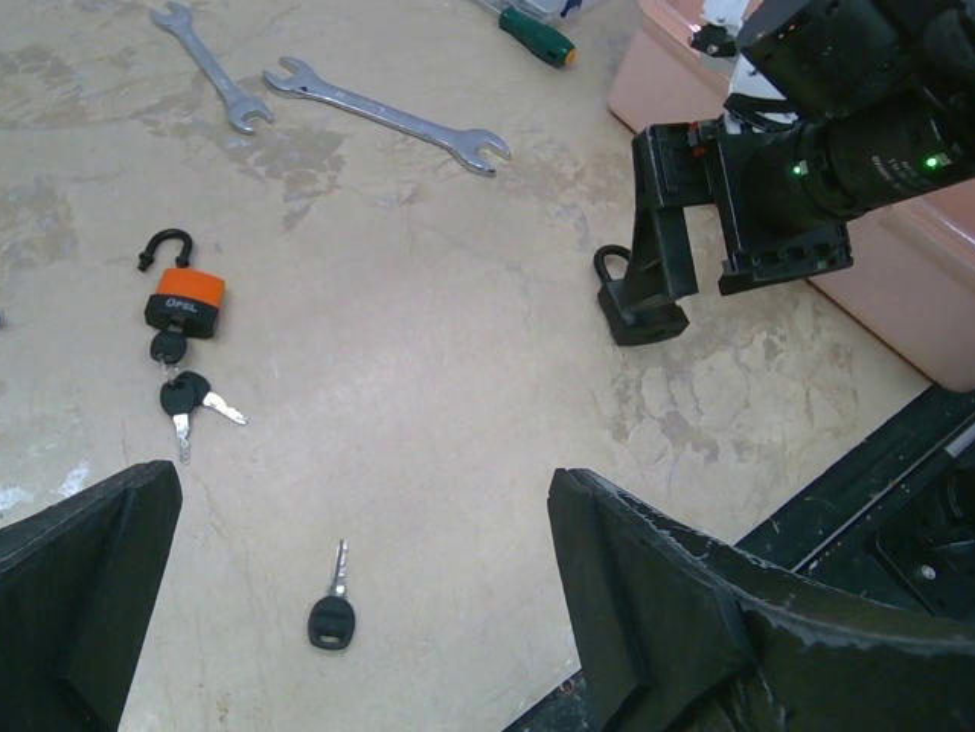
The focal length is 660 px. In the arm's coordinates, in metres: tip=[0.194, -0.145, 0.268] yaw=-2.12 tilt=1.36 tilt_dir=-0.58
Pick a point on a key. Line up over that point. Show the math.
Key: pixel (331, 626)
Spot straight below the gripper: (313, 635)
Error right in the image ≈ 0.010 m
Error up in the image ≈ 0.005 m
Image right, in the arm's axes = (cos(yaw), sin(yaw)) = (cos(-2.12), sin(-2.12)) = (-0.522, -0.853)
Image up, in the arm's axes = (-sin(yaw), cos(yaw)) = (0.853, -0.522)
Move = error right × image right + error up × image up = 0.010 × (-0.522, -0.853) + 0.005 × (0.853, -0.522) = (-0.001, -0.011) m
Target = tip + move = (0.194, -0.145) + (-0.001, -0.011) = (0.193, -0.156) m
Distance to move = √((-0.001)² + (-0.011)²) = 0.011 m
Lined up already (within 0.02 m)? 0.011 < 0.02, so yes
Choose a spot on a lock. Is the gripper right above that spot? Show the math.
Lock: pixel (183, 305)
Spot straight below the gripper: (313, 635)
Error right in the image ≈ -0.099 m
Error up in the image ≈ 0.196 m
Image right, in the arm's axes = (cos(yaw), sin(yaw)) = (cos(-2.12), sin(-2.12)) = (-0.522, -0.853)
Image up, in the arm's axes = (-sin(yaw), cos(yaw)) = (0.853, -0.522)
Move = error right × image right + error up × image up = -0.099 × (-0.522, -0.853) + 0.196 × (0.853, -0.522) = (0.219, -0.018) m
Target = tip + move = (0.194, -0.145) + (0.219, -0.018) = (0.413, -0.163) m
Distance to move = √(0.219² + (-0.018)²) = 0.220 m
Lined up (within 0.02 m)? 0.220 ≥ 0.02, so no
